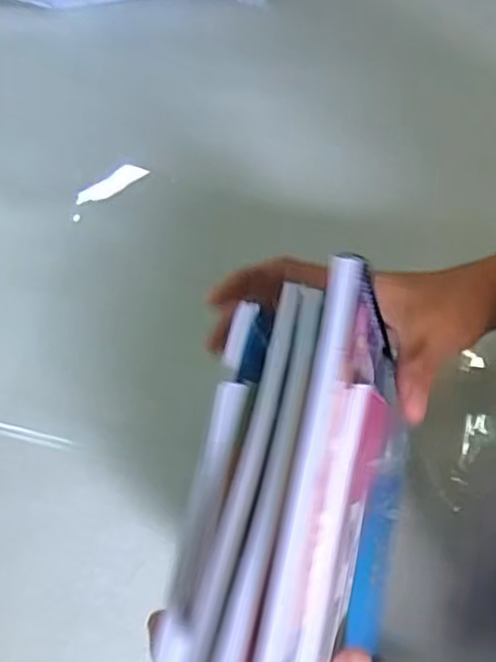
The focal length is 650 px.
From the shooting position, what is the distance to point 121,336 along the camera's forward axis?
21.79 inches

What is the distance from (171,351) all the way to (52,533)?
0.158m

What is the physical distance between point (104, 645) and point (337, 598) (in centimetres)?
28.2

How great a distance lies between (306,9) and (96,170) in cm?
25.3

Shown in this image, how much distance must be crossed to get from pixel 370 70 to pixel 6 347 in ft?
1.298

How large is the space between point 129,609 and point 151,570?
0.093 ft

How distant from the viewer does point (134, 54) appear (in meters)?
0.637

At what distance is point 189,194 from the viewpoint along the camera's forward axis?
582 mm

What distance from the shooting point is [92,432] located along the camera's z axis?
0.525 m

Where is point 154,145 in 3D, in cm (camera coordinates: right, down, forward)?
(-8.0, -16.7, 60.6)

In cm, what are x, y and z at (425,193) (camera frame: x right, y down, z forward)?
(14.8, -11.4, 52.1)

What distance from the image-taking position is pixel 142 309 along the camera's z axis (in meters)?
0.558

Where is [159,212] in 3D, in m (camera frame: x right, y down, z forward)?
(-0.072, -0.102, 0.579)

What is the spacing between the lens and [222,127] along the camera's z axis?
60.5cm

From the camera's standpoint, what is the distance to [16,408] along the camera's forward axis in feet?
1.795

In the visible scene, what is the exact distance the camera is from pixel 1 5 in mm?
670

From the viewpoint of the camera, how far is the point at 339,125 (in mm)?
575

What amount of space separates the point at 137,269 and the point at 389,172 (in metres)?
0.229
